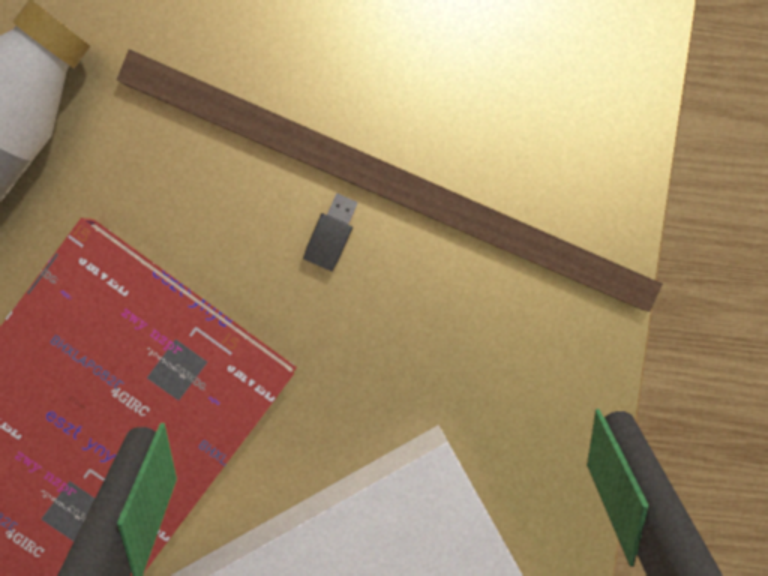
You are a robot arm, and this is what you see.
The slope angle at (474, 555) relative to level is 0°.
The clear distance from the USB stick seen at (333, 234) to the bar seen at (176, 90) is 0.8 centimetres.
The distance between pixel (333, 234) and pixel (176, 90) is 10.3 centimetres.
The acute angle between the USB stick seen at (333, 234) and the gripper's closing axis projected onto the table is 64°.
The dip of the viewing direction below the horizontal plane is 85°.
